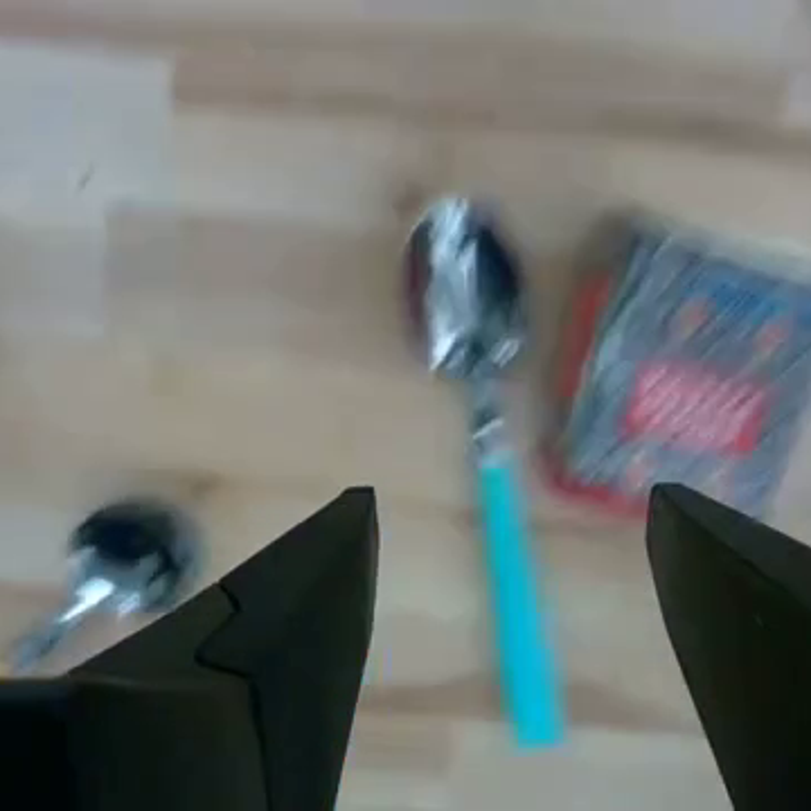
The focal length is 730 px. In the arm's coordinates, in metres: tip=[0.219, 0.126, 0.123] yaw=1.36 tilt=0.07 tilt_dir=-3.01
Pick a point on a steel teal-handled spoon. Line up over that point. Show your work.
Steel teal-handled spoon: at (467, 291)
Spot straight below the gripper: (504, 347)
Gap right in the image: about -0.012 m
Gap up in the image: about 0.018 m
Image right, in the arm's axes = (cos(yaw), sin(yaw)) = (cos(1.36), sin(1.36)) = (0.209, 0.978)
Image up, in the arm's axes = (-sin(yaw), cos(yaw)) = (-0.978, 0.209)
Move = gap right * image right + gap up * image up = -0.012 * (0.209, 0.978) + 0.018 * (-0.978, 0.209) = (-0.020, -0.008) m
Goal = tip + move = (0.219, 0.126) + (-0.020, -0.008) = (0.199, 0.118) m
Distance to move = sqrt((-0.020)^2 + (-0.008)^2) = 0.022 m
Lined up already (within 0.02 m)? 0.022 >= 0.02, so no
